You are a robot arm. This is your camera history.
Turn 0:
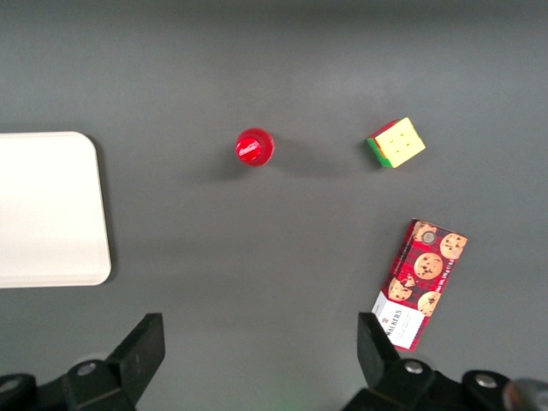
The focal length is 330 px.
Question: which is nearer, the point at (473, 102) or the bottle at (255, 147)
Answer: the bottle at (255, 147)

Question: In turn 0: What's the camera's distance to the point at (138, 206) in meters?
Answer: ~0.574 metres

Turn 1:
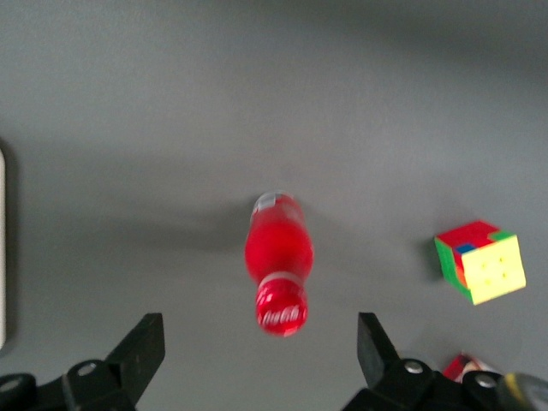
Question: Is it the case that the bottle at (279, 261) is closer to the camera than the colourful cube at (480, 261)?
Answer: yes

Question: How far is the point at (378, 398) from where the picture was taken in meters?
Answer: ~0.076 metres

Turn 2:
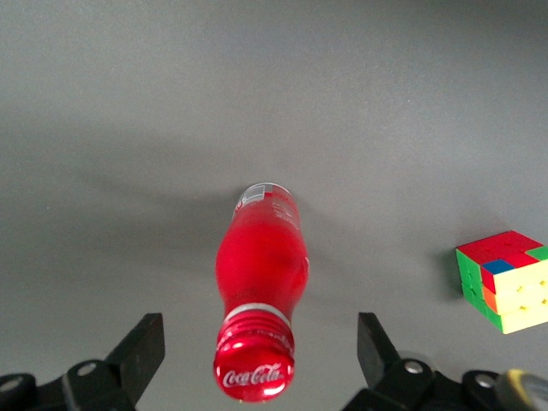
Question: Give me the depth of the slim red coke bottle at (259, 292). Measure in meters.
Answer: ~0.137 metres

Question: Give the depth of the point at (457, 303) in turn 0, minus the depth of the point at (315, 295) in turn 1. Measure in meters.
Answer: 0.225 metres

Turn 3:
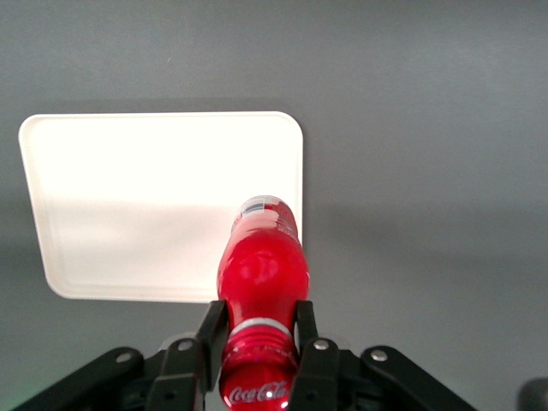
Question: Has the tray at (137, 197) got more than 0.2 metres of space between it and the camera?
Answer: yes

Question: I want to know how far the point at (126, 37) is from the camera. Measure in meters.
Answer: ~0.414 metres

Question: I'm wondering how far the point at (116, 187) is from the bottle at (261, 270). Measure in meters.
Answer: ~0.373 metres

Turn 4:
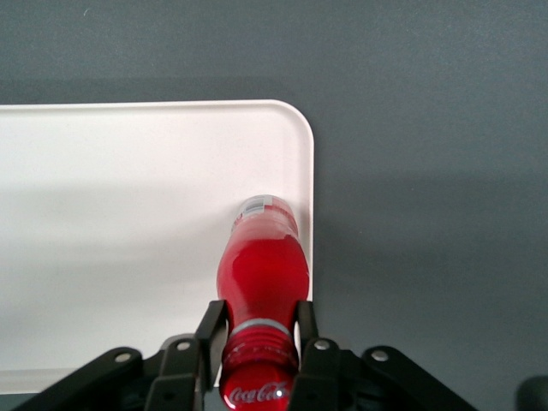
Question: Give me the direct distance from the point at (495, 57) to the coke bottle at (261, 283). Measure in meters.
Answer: ~0.265 metres

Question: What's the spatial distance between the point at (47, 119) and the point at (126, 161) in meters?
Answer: ~0.068 metres

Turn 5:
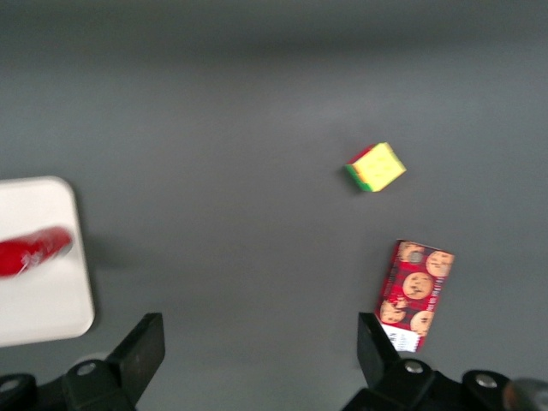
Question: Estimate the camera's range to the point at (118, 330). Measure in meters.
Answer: ~0.572 metres

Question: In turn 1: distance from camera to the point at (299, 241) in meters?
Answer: ~0.236 metres

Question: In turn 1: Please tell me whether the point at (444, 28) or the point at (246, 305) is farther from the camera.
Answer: the point at (246, 305)

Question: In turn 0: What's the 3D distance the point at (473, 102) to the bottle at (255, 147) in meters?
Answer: ~0.407 metres

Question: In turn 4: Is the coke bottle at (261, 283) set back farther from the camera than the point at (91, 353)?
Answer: no

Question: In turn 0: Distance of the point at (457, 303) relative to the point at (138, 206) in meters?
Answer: ~0.608 metres

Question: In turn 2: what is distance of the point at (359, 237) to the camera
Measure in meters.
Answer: ~0.304 metres

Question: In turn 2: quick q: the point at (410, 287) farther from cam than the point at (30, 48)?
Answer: yes

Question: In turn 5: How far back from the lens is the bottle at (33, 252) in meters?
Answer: ~0.452 metres

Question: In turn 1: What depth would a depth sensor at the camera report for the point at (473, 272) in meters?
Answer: ~0.327 metres

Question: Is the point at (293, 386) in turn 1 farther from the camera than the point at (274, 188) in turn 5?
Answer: no

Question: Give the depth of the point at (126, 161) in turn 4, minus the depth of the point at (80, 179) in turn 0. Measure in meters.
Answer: -0.286 metres

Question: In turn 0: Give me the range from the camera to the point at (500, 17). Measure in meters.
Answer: ~0.524 metres

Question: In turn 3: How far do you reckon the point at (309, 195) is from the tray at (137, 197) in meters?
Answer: ~0.241 metres

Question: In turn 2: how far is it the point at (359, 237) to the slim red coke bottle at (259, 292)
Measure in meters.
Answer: ~0.186 metres

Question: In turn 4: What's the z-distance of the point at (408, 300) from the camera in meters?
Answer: ~0.321 metres

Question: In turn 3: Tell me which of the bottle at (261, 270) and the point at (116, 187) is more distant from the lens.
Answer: the point at (116, 187)

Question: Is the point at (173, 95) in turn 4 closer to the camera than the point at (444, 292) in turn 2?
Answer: yes

